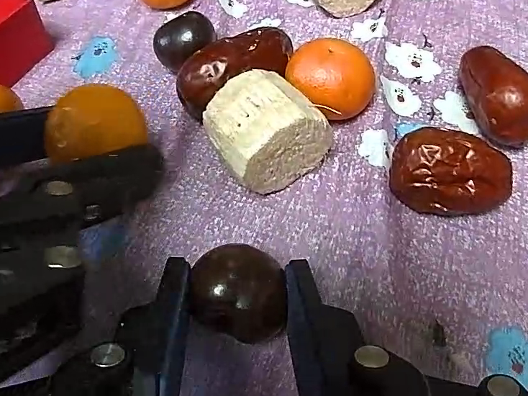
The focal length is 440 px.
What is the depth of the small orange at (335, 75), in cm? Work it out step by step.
True size ≈ 3.3 cm
Edges: (303, 45), (367, 105)
Apparent size = √((367 − 303)² + (105 − 45)²) = 88 px
Distance = focal length × true size / apparent size = 440 × 3.3 / 88 = 16.5 cm
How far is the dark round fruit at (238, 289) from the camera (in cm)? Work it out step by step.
True size ≈ 2.6 cm
Edges: (238, 244), (238, 340)
Apparent size = 340 − 244 = 96 px
Distance = focal length × true size / apparent size = 440 × 2.6 / 96 = 11.9 cm
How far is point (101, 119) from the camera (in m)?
0.136
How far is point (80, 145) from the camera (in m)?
0.134
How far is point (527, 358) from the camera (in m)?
0.103
